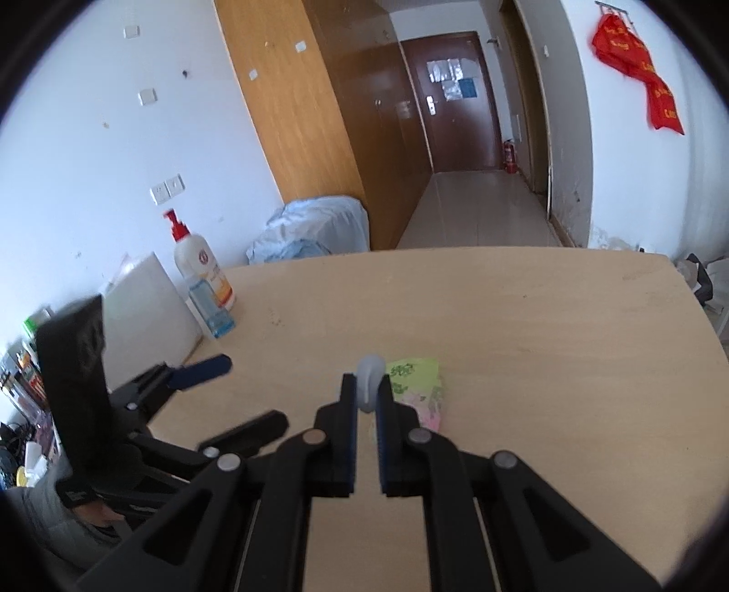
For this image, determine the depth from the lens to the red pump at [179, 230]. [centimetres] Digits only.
35.4

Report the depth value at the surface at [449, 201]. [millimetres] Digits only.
2576

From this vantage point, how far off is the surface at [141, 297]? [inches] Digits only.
11.4

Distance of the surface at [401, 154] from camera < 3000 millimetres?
Yes

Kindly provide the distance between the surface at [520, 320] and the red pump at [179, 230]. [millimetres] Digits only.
480

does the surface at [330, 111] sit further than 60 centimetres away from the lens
Yes

